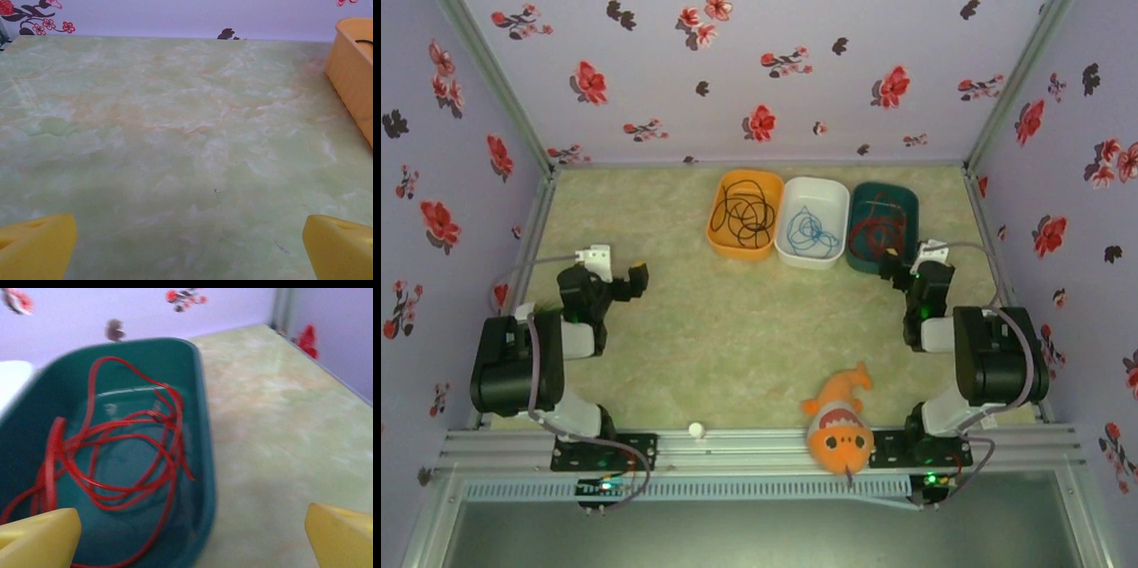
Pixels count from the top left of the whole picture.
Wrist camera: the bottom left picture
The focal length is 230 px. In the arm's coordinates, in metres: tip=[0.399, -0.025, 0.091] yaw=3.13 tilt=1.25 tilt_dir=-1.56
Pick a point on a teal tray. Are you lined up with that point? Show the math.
Teal tray: pixel (204, 440)
Where the gripper would land, going straight down: (195, 530)
Error right in the image ≈ 0.007 m
Error up in the image ≈ 0.053 m
Image right, in the arm's axes = (cos(yaw), sin(yaw)) = (cos(3.13), sin(3.13)) = (-1.000, 0.012)
Image up, in the arm's axes = (-sin(yaw), cos(yaw)) = (-0.012, -1.000)
Move = error right × image right + error up × image up = 0.007 × (-1.000, 0.012) + 0.053 × (-0.012, -1.000) = (-0.008, -0.053) m
New position = tip + move = (0.399, -0.025) + (-0.008, -0.053) = (0.391, -0.078) m
Length of the move = √((-0.008)² + (-0.053)²) = 0.054 m
Lined up (within 0.02 m)? 0.054 ≥ 0.02, so no
